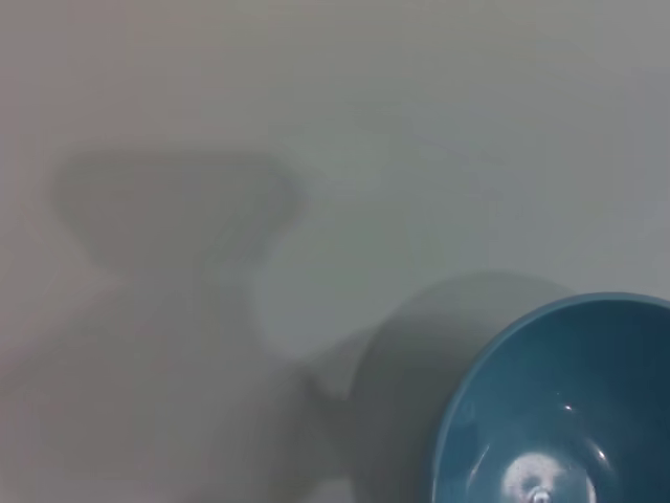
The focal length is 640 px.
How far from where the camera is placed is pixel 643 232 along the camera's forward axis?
32.6 cm

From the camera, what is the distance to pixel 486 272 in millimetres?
303

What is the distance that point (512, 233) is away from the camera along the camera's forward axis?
312 millimetres

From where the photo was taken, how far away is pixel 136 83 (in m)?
0.299

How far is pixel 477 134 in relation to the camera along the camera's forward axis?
32.5cm

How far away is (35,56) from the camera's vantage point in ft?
0.961

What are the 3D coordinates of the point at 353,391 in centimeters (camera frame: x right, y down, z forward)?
(1.1, 5.9, 27.6)

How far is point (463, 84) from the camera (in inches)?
13.11

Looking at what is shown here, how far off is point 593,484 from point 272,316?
148 mm

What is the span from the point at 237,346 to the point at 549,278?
15.2 centimetres

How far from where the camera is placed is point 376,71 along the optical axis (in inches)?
12.82

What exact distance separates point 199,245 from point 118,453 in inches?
3.57

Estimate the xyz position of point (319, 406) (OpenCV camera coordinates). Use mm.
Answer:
(-3, 65, 272)

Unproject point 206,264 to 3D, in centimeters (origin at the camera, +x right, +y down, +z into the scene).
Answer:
(-5.3, 0.5, 28.0)

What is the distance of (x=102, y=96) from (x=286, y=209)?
3.86 inches

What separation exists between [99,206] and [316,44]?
0.134 meters

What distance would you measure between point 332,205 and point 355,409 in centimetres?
9.3

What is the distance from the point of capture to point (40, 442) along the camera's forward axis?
0.817 feet
